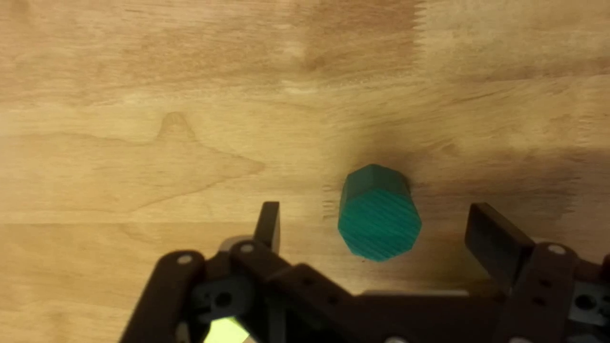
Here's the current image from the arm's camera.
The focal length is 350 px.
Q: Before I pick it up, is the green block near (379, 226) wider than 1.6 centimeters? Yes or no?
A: yes
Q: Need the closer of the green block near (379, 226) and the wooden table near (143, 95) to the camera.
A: The green block is closer to the camera.
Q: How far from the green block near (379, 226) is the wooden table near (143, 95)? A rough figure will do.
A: Looks like 6 inches.
